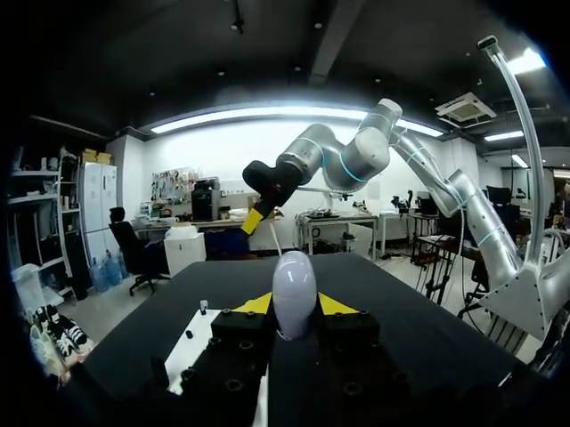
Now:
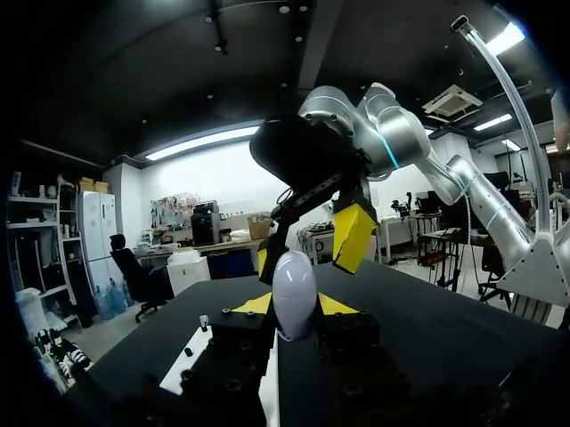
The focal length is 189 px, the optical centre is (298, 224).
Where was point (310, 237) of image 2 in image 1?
[307, 222]
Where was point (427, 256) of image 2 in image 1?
[420, 256]
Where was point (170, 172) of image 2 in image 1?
[175, 145]
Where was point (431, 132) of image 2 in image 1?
[440, 134]
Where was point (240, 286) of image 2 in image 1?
[237, 271]
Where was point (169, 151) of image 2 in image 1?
[175, 125]
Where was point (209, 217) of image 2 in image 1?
[210, 193]
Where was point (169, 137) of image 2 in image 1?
[176, 111]
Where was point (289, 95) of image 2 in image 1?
[301, 79]
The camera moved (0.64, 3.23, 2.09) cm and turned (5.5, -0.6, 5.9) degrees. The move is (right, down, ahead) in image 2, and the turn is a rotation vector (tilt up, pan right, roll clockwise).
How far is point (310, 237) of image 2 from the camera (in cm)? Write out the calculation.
Same point in image 1: (307, 222)
Lens distortion: small
Without the rotation = (307, 222) rotated by (-5.5, 0.6, -5.9) degrees = (310, 239)
Disparity in y = 239 - 237 = 2 px, too small to triangulate
Depth ≈ 233.2 cm
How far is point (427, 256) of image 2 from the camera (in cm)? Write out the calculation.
Same point in image 1: (420, 256)
Lens distortion: too large to triangulate
Depth ≈ 238.1 cm
